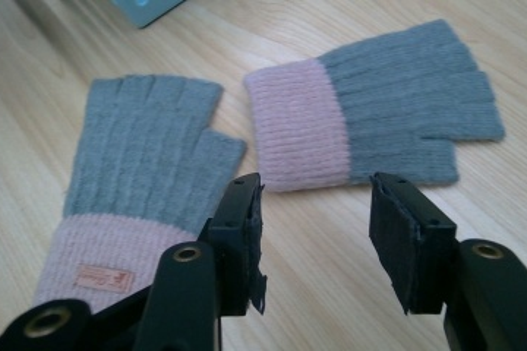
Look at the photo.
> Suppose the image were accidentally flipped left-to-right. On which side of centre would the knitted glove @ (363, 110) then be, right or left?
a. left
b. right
a
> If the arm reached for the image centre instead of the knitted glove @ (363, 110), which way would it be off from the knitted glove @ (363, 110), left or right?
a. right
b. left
b
